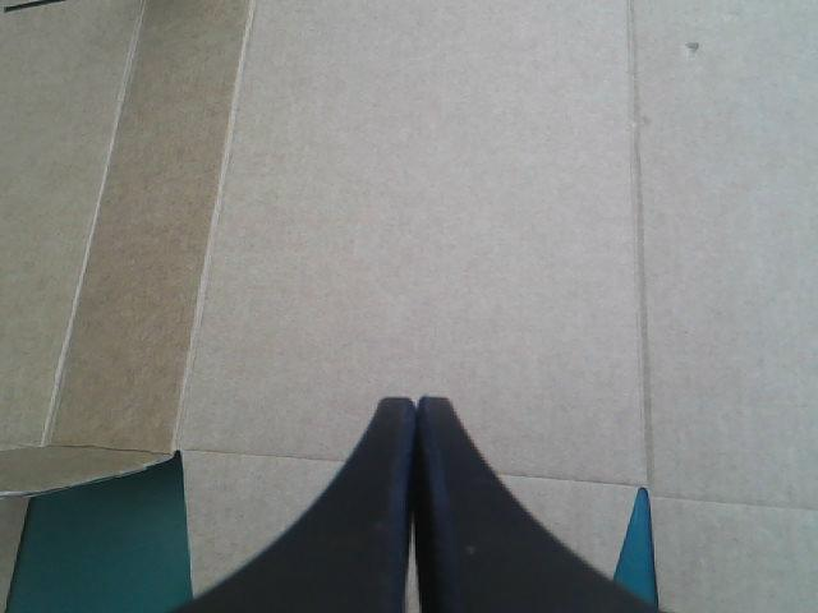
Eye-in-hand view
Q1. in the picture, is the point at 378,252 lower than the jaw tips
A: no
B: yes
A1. A: no

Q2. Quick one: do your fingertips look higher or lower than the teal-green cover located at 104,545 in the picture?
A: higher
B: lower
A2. A: higher

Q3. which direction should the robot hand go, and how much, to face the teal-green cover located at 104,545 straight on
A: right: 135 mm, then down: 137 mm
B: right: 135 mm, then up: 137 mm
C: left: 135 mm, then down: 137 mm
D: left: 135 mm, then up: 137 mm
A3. C: left: 135 mm, then down: 137 mm

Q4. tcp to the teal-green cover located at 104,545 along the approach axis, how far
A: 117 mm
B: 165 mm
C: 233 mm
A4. A: 117 mm

